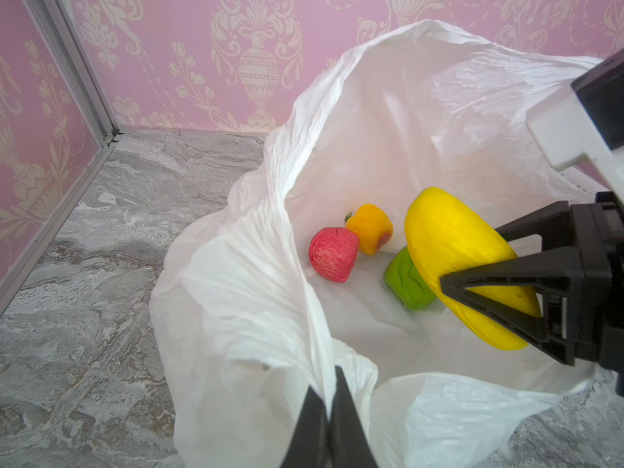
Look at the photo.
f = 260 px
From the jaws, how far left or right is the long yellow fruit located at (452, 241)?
0.087 m right
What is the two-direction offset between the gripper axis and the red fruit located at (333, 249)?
0.008 m right / 0.070 m down
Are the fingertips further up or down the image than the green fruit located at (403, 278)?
down
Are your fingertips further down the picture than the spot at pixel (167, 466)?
no
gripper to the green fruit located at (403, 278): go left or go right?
right
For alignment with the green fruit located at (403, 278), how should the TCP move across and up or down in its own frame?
0.095 m right / 0.107 m down
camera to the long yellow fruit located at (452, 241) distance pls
0.181 m
